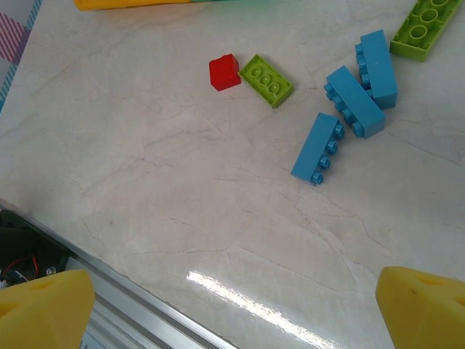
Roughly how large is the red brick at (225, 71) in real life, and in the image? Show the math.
Real span: about 3.6 cm
Endpoints: (209, 77), (238, 67)
Span in pixels = sqrt((238 - 209)^2 + (77 - 67)^2) = 31 px
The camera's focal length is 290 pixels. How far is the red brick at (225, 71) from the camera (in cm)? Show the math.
Distance = focal length * real span / span in pixels = 290 * 3.6 / 31 = 33.7 cm
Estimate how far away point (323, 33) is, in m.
0.31
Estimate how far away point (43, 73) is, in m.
0.54
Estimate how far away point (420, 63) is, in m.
0.26
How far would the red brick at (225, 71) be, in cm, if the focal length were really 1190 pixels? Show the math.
Distance = focal length * real span / span in pixels = 1190 * 3.6 / 31 = 138.2 cm
